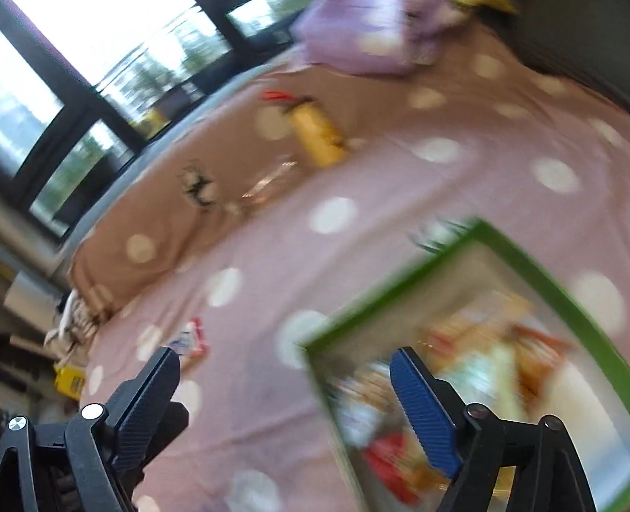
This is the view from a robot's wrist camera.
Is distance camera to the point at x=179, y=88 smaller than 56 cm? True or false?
False
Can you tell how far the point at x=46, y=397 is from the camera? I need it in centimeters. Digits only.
134.3
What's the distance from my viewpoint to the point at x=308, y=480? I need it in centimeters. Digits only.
22.5
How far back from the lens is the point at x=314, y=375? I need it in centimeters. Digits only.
23.0
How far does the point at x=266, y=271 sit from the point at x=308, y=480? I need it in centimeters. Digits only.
29.0
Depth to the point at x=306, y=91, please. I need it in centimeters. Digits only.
49.5
